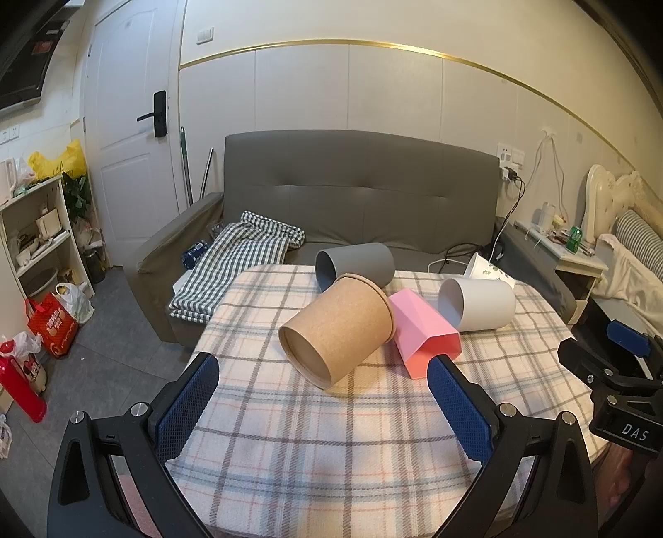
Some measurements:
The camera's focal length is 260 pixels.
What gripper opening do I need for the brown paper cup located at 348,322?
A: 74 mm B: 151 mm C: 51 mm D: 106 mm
A
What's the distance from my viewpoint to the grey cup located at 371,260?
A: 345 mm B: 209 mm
A
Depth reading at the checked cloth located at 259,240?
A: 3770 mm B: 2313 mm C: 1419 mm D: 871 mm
D
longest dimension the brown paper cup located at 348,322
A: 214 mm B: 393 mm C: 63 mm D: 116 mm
D
